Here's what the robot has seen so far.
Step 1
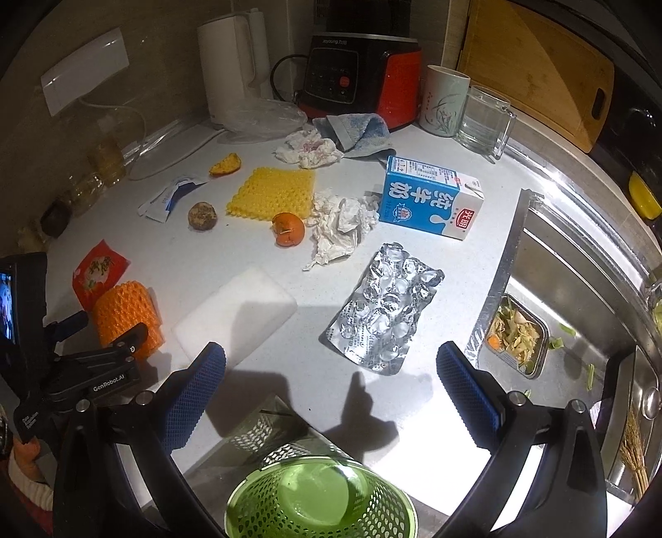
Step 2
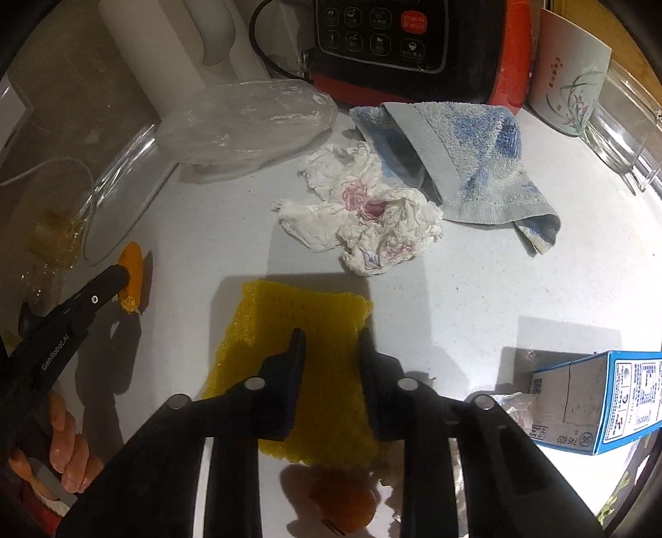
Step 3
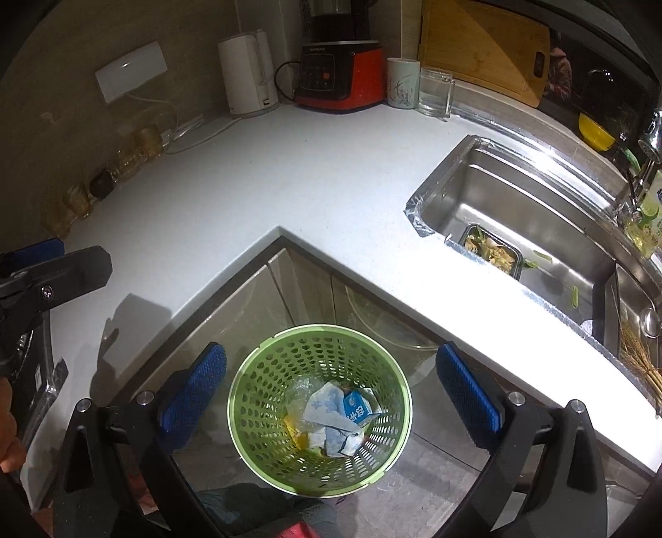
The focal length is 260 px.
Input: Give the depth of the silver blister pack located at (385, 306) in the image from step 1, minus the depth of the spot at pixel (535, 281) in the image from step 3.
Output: -225 mm.
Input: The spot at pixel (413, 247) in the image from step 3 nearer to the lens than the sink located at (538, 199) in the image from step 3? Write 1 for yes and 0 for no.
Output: 1
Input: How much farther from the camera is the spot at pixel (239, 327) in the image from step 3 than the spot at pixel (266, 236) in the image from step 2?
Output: 191 mm.
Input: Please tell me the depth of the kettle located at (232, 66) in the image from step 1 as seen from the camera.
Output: 330 mm.
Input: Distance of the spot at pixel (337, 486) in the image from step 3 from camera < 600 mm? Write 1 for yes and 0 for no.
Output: 1
